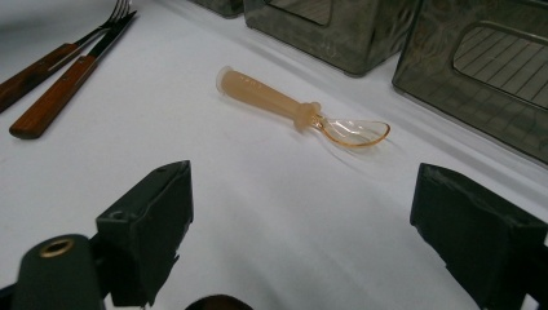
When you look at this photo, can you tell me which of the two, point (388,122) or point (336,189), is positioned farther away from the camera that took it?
Probably point (388,122).
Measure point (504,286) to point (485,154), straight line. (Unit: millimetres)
~137mm
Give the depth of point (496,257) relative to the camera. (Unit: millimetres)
Close to 64mm.
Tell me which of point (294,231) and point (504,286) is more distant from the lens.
Probably point (294,231).
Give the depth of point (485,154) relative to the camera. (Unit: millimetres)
172mm or so.
